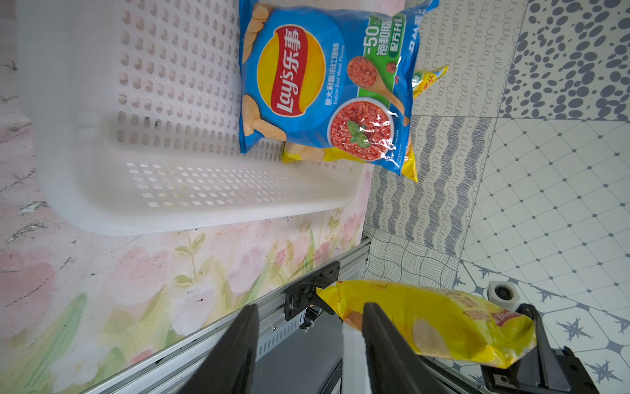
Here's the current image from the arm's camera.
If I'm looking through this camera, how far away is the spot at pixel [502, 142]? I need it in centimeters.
53.8 centimeters
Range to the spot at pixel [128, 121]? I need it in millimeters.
206 millimeters
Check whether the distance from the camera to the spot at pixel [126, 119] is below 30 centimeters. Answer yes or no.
Yes
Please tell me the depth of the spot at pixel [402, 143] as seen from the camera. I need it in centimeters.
23.4 centimeters
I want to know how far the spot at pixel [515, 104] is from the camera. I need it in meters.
0.520 meters
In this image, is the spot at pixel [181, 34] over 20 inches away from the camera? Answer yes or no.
No
